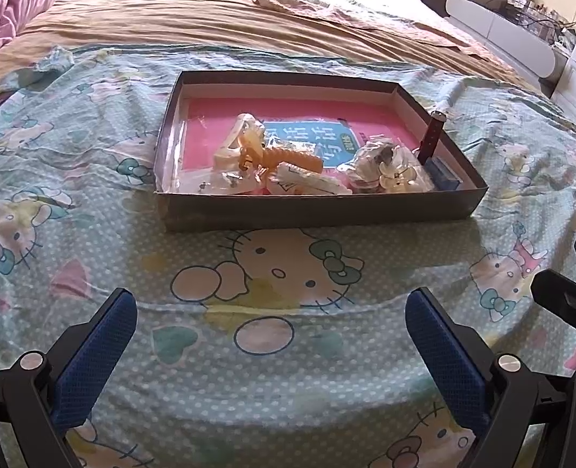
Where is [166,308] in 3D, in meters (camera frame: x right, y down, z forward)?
(-0.078, 0.050, 0.201)

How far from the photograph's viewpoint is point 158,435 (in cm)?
15.3

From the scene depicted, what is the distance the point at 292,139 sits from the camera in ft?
1.120

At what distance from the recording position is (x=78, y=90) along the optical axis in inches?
14.76

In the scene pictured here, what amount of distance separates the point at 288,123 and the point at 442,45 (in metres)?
0.697

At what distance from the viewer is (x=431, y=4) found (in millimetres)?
1993

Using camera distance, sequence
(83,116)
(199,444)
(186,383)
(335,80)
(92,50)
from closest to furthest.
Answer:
1. (199,444)
2. (186,383)
3. (83,116)
4. (335,80)
5. (92,50)

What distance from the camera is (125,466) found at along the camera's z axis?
0.141 m

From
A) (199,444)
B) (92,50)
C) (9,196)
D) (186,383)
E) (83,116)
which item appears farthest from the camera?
(92,50)

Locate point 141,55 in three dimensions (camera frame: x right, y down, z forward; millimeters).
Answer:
(-247, -300, 466)

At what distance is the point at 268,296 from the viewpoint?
8.75 inches

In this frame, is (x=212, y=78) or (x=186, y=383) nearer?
(x=186, y=383)

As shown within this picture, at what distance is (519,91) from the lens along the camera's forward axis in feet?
2.055

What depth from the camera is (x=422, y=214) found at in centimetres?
28.7

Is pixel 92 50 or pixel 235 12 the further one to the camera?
pixel 235 12

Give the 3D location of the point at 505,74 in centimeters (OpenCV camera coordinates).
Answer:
(63.2, -43.3, 71.9)

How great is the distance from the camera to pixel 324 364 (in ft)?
0.642

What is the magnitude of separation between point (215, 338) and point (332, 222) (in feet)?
0.435

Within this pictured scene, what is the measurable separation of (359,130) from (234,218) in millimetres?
212

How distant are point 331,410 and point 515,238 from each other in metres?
0.270

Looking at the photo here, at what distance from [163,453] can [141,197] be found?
203mm

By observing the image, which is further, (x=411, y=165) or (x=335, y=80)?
(x=335, y=80)

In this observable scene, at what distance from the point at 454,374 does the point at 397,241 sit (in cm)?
20.7
